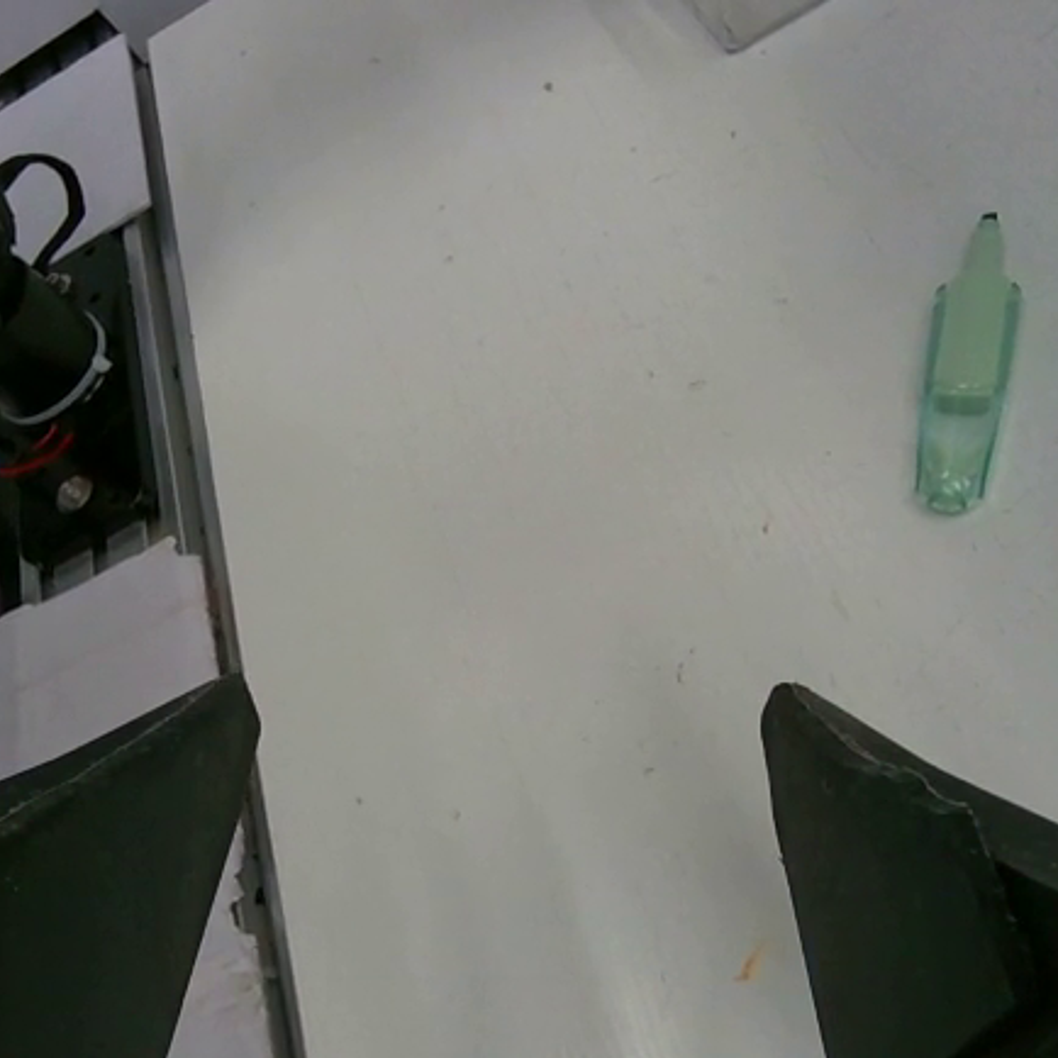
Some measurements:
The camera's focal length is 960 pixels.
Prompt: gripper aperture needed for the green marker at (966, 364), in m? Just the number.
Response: 0.025

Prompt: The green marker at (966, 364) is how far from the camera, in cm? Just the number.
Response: 30.7

